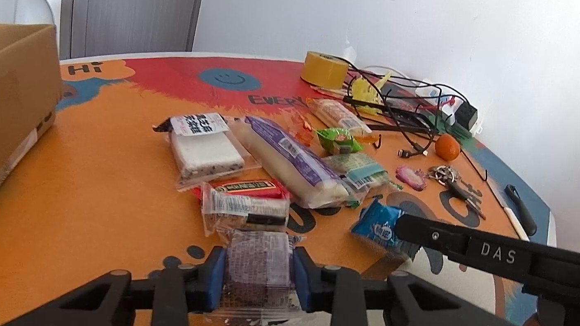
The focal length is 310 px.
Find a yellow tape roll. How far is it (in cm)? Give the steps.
Position in the image: (324, 68)
Endpoints: (303, 65), (345, 77)
Span in pixels = sqrt((345 - 303)**2 + (77 - 65)**2) = 44 px
Real span ~ 7.7 cm
Distance = focal length * real span / span in pixels = 310 * 7.7 / 44 = 54.2 cm
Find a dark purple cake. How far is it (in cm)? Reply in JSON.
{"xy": [258, 259], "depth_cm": 14.0}
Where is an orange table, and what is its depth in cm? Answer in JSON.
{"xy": [91, 194], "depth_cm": 20.4}
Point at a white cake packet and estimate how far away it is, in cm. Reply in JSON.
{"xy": [205, 149], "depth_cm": 24.3}
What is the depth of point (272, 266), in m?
0.137
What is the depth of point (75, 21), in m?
1.365
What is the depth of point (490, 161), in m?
0.517
